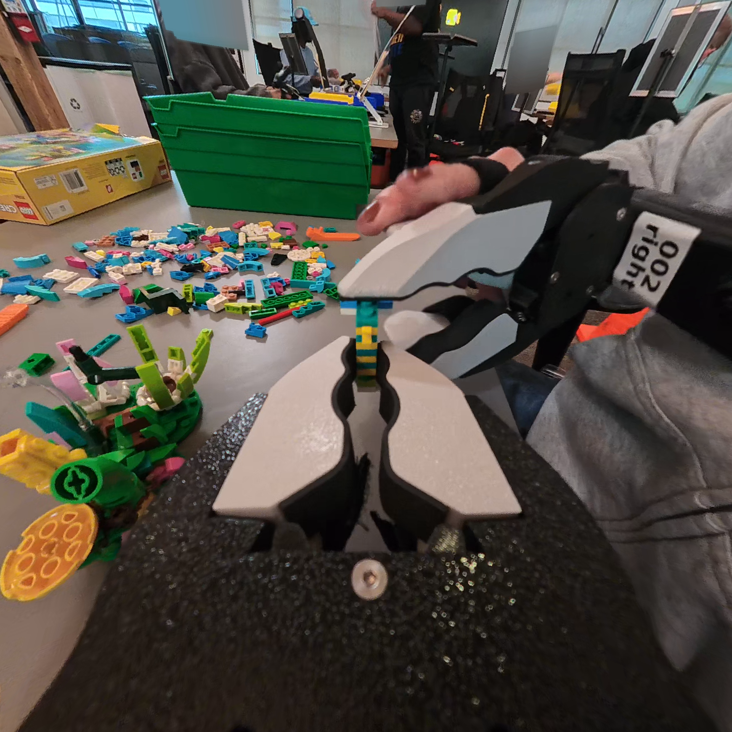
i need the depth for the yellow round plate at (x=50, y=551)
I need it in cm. ~12 centimetres
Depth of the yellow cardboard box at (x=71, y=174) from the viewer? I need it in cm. ~41 centimetres
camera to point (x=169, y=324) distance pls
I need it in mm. ~267 millimetres
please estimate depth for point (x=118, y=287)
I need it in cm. ~30 centimetres
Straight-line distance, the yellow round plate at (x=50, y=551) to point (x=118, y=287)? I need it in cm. ~26 centimetres
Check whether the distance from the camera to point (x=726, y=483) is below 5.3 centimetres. no
